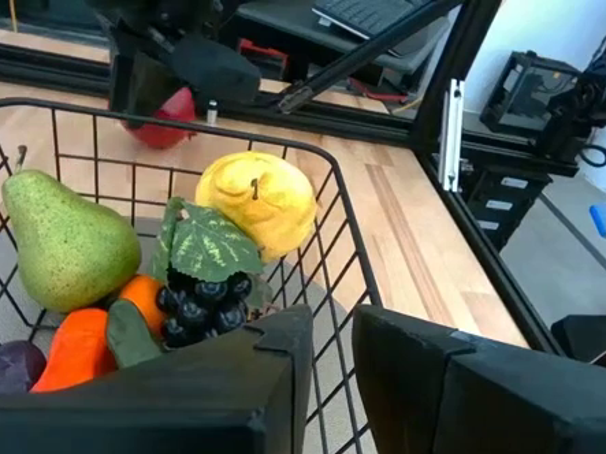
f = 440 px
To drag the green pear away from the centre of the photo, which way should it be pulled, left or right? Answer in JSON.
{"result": "left"}
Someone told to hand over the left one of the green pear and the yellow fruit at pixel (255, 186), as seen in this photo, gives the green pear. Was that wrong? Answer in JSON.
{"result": "no"}
